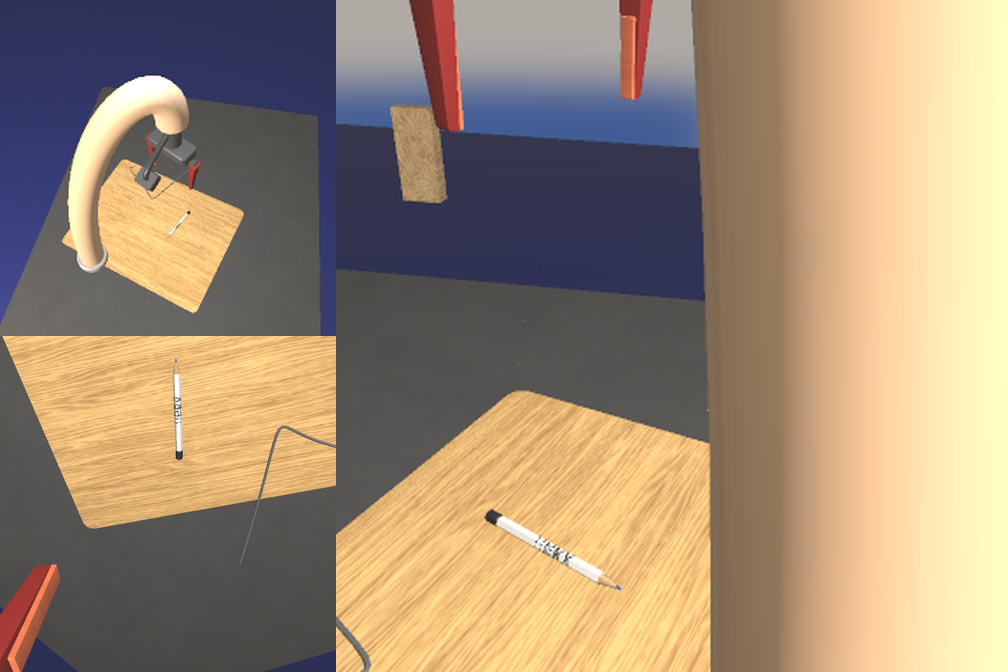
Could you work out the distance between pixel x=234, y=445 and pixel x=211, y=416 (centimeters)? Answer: 4.9 cm
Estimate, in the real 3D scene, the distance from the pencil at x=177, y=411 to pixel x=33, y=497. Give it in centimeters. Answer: 23.2 cm
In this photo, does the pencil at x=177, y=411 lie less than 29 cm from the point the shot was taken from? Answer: No
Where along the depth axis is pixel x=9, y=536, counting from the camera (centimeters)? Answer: 49.0 cm
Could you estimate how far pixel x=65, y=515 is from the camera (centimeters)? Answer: 47.0 cm
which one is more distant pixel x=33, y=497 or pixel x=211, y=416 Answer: Pixel x=33, y=497
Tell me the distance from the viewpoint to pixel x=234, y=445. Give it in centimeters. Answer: 41.1 cm
